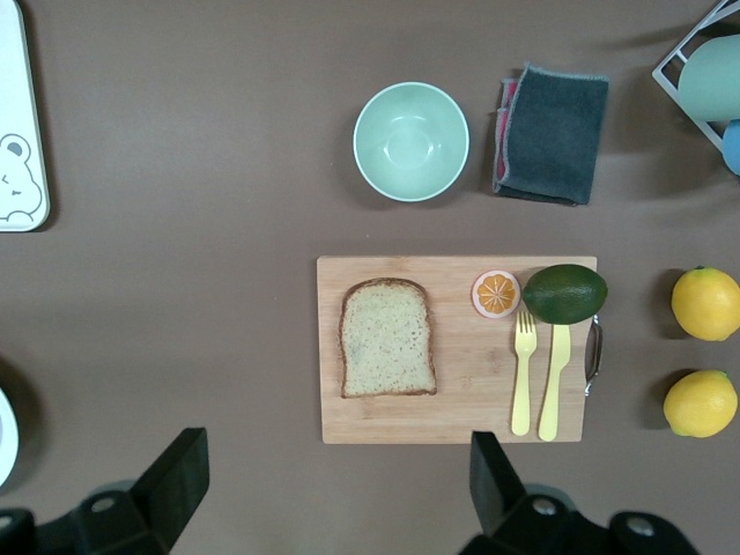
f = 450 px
(1) how much distance between gripper fingers and the green bowl at (412, 139)
Use a full sentence.
Solution: The gap between the jaw tips and the green bowl at (412, 139) is about 40.7 cm.
(2) Compute the displacement from the fingertips to the green fruit at (563, 294) in the end-effector frame. Use a full sentence.
Solution: The displacement from the fingertips to the green fruit at (563, 294) in the end-effector frame is 21.6 cm to the right, 0.8 cm up and 30.9 cm forward.
(3) What horizontal-and-vertical displacement aligns the gripper with the orange slice at (497, 294)? Use a full sentence.
Solution: To point right at the orange slice at (497, 294), I need to shift 16.1 cm to the right and 0.0 cm up.
(4) Please report the distance between the fingertips and the wooden cutting board at (474, 346). Use a full sentence.
Solution: The wooden cutting board at (474, 346) sits 40.3 cm from the gripper's fingertips.
